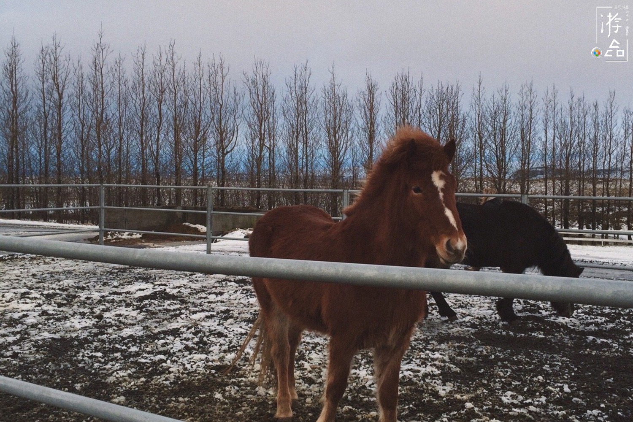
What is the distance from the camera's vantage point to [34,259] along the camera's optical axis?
8.48m

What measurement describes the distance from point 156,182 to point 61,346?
57.3 feet

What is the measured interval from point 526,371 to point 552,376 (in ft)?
0.61

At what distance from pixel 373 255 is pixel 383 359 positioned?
0.55 m

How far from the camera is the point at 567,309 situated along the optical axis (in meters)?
5.00

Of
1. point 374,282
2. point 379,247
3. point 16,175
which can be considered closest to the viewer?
point 374,282

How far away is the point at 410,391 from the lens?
3.12 metres

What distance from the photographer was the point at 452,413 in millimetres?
2818

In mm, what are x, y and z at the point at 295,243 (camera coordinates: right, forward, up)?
(-134, 2818, -206)

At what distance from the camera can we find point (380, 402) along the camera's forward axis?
2342mm

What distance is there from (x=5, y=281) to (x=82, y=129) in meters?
16.8

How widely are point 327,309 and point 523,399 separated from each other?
1714 mm

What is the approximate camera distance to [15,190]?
73.8 feet

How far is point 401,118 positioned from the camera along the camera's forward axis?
17.3m

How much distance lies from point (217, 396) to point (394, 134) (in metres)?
2.09

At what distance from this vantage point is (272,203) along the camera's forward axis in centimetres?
1823

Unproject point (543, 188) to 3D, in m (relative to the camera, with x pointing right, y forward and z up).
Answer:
(9.96, 19.61, 1.01)

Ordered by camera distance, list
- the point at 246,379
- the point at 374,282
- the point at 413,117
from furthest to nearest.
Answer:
the point at 413,117
the point at 246,379
the point at 374,282

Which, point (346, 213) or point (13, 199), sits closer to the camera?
point (346, 213)

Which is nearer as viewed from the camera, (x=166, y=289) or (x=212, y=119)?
(x=166, y=289)

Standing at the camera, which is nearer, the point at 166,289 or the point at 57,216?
the point at 166,289

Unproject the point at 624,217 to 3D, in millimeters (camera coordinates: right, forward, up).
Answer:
(12947, 18781, -292)

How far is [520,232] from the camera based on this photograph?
5293 mm
